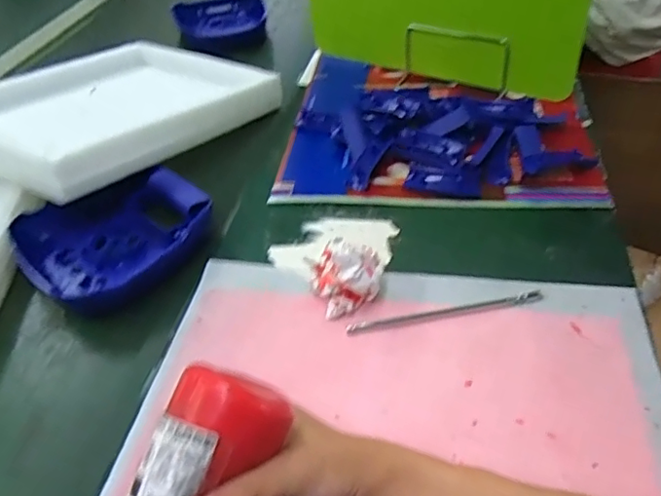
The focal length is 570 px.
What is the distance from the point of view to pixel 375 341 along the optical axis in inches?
18.99

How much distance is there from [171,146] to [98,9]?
0.736 m

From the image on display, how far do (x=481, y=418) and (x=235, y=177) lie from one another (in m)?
0.448

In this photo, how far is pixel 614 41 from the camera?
137.6cm

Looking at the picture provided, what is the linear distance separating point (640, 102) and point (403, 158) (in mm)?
661

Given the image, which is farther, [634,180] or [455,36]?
[634,180]

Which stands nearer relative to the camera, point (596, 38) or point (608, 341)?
point (608, 341)

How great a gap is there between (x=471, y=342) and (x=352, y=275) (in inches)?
4.53

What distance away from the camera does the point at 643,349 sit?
463 millimetres

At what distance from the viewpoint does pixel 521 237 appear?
57.6 centimetres

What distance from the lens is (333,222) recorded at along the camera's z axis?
608 millimetres

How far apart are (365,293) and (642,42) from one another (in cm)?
124.8

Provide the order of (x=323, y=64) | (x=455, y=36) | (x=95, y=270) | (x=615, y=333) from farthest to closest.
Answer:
(x=323, y=64), (x=455, y=36), (x=95, y=270), (x=615, y=333)

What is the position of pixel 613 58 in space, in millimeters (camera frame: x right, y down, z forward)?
(718, -479, 1413)

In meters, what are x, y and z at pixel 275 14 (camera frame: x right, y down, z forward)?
(-0.104, -0.439, 1.068)

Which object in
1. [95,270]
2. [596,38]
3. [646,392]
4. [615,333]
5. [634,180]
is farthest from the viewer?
[596,38]

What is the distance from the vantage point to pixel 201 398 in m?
0.291

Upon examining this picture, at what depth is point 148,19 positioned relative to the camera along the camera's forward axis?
1.319 meters

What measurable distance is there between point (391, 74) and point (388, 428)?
1.915ft

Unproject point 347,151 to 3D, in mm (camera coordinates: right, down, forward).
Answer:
(20, -117, 691)

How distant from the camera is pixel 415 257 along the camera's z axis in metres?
0.551

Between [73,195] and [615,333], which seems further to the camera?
[73,195]

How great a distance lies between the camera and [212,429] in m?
0.283
